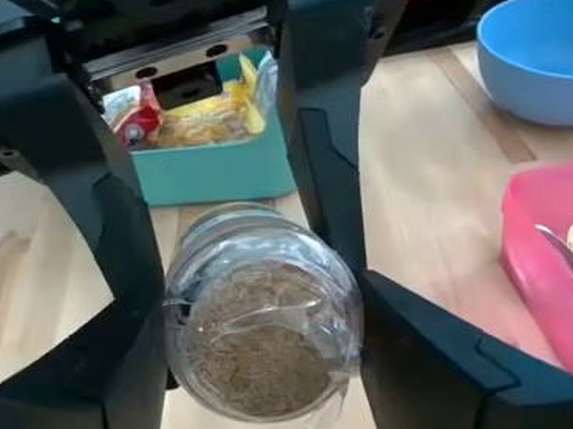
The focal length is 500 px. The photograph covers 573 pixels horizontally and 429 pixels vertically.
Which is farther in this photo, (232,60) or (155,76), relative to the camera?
(232,60)

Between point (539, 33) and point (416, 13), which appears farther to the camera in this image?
point (539, 33)

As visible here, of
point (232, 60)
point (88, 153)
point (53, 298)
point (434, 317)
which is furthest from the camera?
point (232, 60)

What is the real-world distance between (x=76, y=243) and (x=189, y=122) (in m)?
0.147

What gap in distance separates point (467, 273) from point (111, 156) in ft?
1.001

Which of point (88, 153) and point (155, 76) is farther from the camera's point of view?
point (155, 76)

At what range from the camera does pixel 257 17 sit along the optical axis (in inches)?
5.24

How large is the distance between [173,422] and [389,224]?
0.715 feet

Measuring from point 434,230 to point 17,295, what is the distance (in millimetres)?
334

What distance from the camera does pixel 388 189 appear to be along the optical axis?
43.6 cm

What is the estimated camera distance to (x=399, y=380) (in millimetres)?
89

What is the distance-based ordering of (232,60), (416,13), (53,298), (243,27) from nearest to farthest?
(243,27), (416,13), (53,298), (232,60)

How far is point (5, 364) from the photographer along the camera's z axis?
341mm

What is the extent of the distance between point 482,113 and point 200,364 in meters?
0.464

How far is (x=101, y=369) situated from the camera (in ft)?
0.207

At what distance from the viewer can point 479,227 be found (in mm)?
398

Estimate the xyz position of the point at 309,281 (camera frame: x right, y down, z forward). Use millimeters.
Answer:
(4, 12, 94)

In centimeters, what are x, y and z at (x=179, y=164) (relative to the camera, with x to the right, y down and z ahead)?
(-8.7, -4.1, 39.9)

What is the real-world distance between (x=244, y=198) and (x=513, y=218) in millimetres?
205

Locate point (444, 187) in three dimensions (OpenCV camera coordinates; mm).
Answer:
(127, -22, 431)

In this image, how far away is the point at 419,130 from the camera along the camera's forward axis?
48.7 centimetres

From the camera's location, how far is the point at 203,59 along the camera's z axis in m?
0.139

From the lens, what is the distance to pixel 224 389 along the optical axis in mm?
94
